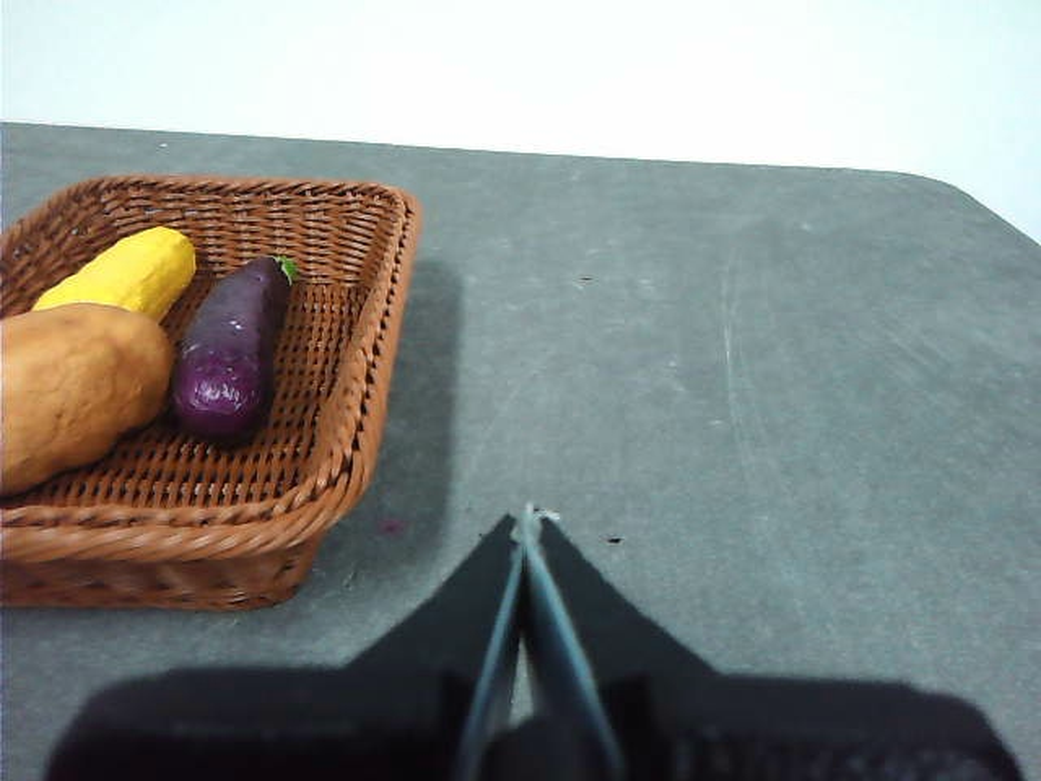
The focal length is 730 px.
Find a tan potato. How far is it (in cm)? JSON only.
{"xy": [85, 378], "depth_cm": 26.0}
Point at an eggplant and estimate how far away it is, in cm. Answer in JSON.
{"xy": [222, 383], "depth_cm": 28.4}
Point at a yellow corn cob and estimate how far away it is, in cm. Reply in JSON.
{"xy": [147, 269], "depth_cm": 35.8}
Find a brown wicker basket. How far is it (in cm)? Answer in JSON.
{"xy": [179, 521], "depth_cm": 20.0}
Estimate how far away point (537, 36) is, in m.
0.657
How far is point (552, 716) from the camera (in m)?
0.097
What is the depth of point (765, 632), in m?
0.262
